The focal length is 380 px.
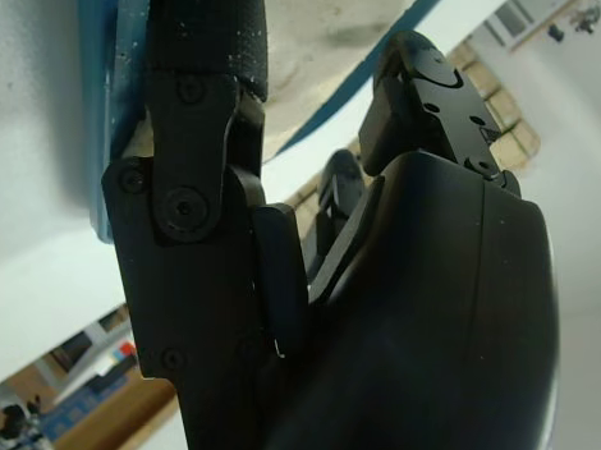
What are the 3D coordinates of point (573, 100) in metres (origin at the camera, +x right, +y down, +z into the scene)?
(2.242, -1.023, 3.277)

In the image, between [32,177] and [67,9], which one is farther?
[32,177]

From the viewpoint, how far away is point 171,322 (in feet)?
0.246

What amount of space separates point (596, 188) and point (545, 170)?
1.351ft

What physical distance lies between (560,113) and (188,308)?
3.959m

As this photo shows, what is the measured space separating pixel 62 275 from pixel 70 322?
0.567 feet

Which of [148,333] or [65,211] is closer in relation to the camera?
[148,333]

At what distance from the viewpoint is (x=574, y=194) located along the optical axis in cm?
331.1

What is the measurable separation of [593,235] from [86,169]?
4.104 meters

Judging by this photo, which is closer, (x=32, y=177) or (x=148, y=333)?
(x=148, y=333)

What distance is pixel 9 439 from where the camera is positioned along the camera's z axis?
1.928 m

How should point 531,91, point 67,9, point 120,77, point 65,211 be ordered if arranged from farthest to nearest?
point 531,91, point 65,211, point 120,77, point 67,9

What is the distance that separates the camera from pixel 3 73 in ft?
0.252

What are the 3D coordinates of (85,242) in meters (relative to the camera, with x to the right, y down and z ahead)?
(-0.112, 0.009, 0.193)

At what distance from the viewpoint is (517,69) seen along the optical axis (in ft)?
10.666

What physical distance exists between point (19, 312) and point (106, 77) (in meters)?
0.196

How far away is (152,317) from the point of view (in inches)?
2.95

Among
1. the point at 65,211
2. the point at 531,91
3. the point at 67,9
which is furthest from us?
the point at 531,91

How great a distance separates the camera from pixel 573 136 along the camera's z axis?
10.679ft

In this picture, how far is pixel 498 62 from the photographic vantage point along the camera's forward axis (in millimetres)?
3249

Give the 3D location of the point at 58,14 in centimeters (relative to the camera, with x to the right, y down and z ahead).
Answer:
(-4.8, -4.2, 7.5)

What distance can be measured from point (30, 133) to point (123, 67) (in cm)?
3.1

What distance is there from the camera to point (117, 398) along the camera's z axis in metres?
2.801
